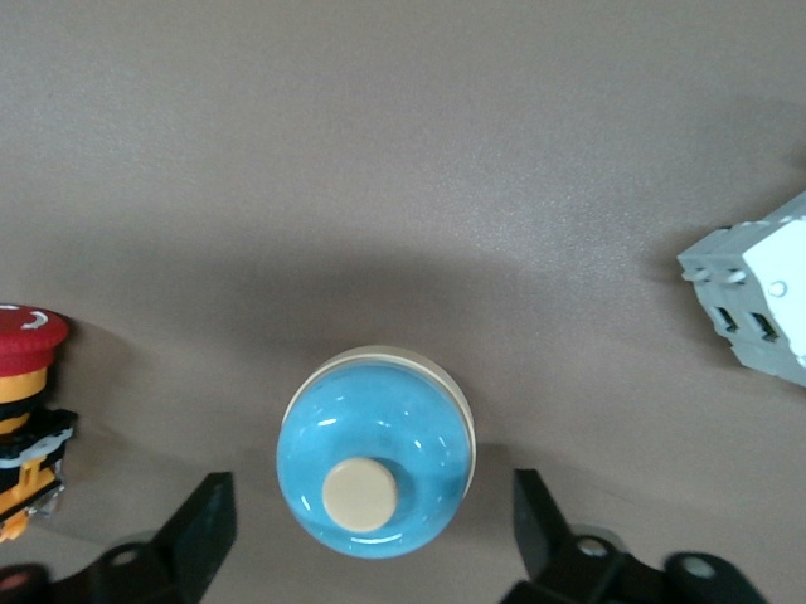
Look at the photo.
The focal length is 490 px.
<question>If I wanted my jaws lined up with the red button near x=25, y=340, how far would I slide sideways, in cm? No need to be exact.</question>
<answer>11 cm to the left.</answer>
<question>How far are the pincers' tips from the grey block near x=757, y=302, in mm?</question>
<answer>125 mm.</answer>
